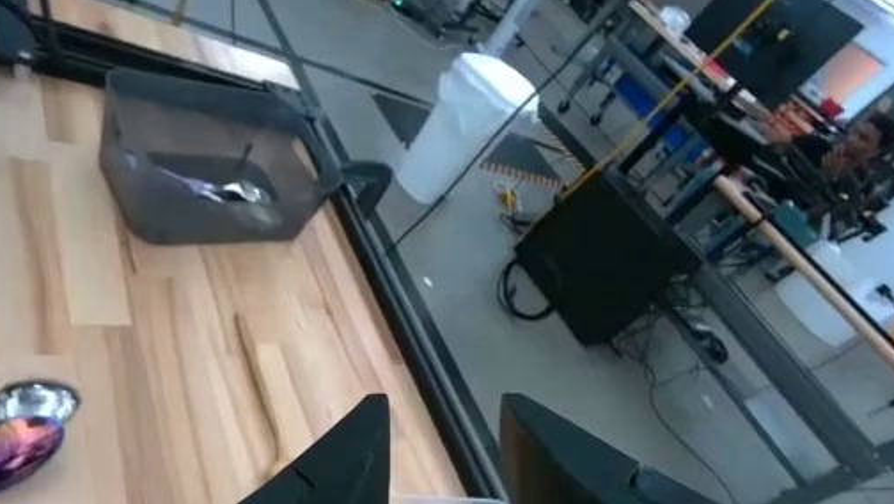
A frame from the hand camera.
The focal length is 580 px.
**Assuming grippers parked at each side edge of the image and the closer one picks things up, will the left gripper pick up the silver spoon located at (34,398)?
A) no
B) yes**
B)

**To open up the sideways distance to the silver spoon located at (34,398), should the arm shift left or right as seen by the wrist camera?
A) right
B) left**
A)

